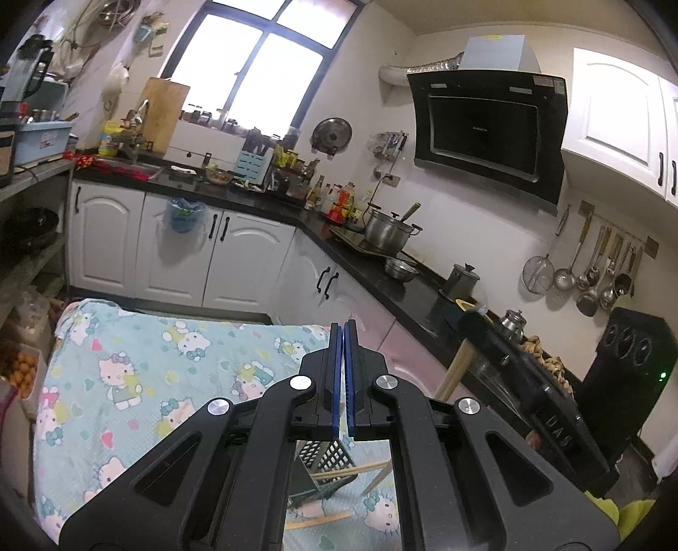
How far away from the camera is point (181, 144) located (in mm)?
1306

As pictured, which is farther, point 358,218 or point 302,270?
point 358,218

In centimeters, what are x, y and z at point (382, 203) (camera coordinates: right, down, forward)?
(29.3, -44.9, 170.8)

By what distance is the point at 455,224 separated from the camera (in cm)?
125.8

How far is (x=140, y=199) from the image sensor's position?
907 millimetres

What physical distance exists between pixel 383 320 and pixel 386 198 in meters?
1.083

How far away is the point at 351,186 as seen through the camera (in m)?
1.644

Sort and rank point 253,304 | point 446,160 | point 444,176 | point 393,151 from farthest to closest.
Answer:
point 393,151 > point 253,304 > point 444,176 > point 446,160

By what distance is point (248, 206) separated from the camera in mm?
1211

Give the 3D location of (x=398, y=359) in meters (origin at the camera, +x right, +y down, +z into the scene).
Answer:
(0.186, 0.274, 0.756)

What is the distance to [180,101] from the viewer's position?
3.769 feet

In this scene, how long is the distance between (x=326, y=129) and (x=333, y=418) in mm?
1934

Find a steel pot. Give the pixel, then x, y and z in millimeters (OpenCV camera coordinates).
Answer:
(387, 231), at (231, -183, 1201)

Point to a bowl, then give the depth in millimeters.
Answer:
[401,269], 983 millimeters

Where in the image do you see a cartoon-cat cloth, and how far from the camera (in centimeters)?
[140, 372], 36.2 centimeters

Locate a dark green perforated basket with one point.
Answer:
(326, 460)

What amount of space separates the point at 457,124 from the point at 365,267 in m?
0.872

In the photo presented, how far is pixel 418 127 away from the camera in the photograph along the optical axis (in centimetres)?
129.3

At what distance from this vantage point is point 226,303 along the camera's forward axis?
1411 mm

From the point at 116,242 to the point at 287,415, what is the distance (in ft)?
4.492

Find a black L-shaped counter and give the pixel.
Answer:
[407, 293]

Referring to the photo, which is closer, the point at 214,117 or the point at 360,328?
the point at 360,328
